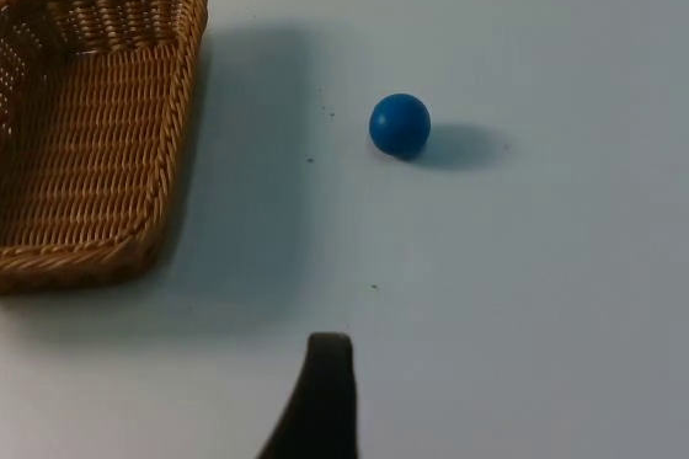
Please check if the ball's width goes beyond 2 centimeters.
yep
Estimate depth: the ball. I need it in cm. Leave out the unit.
51.0
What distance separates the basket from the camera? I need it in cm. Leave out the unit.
57.2
